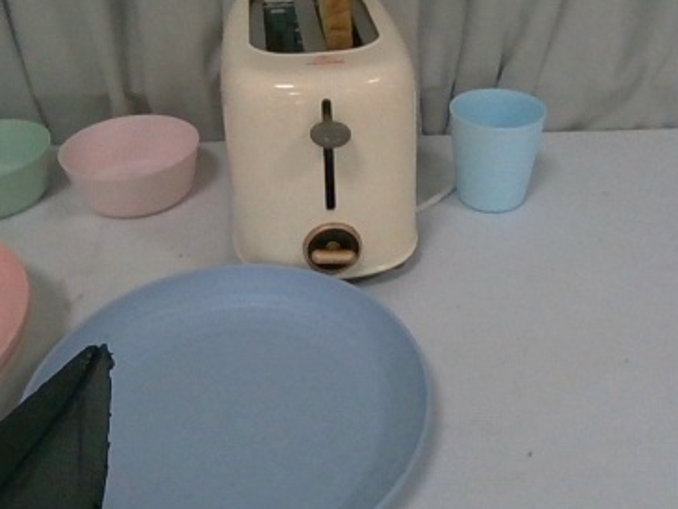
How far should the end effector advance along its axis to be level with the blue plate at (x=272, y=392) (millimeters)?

244 mm

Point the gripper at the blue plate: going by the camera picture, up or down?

Down

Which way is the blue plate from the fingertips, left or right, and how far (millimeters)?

Left 40 mm

